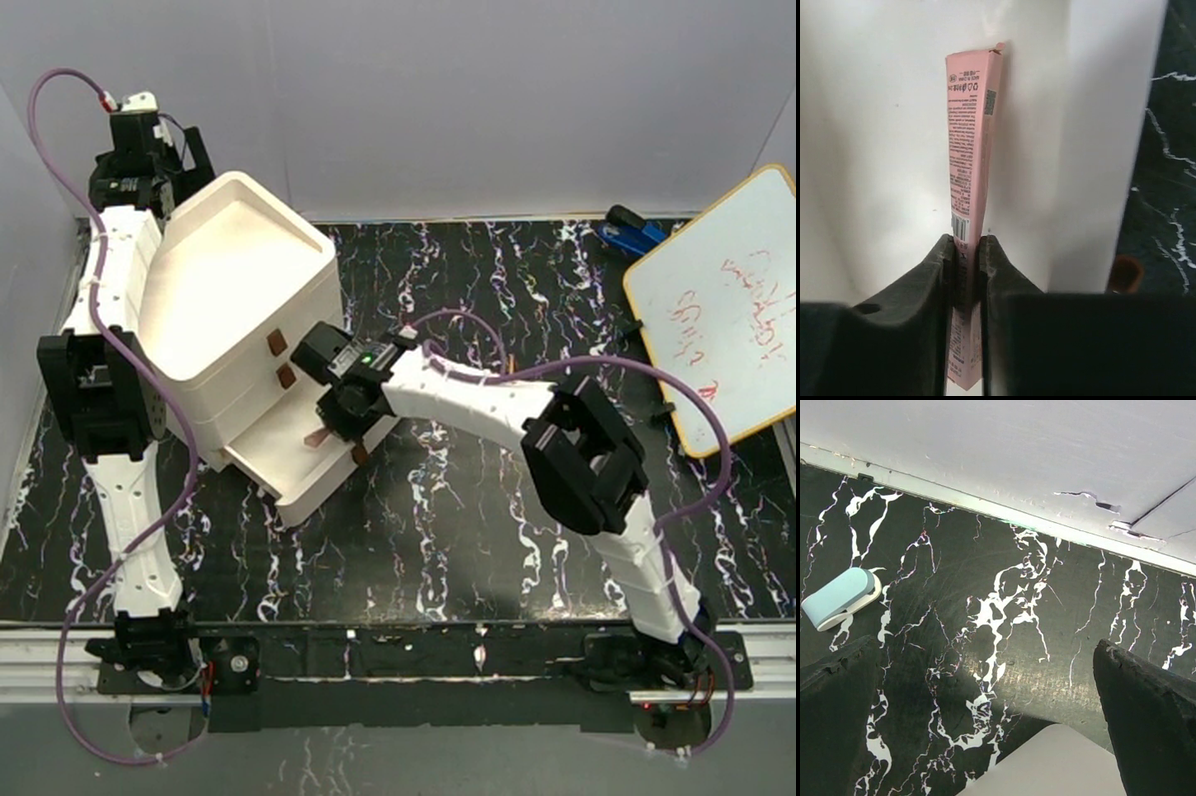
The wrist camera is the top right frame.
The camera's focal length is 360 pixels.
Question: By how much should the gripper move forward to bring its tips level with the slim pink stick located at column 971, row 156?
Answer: about 1.1 centimeters

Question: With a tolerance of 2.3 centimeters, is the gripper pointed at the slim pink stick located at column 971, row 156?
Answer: no

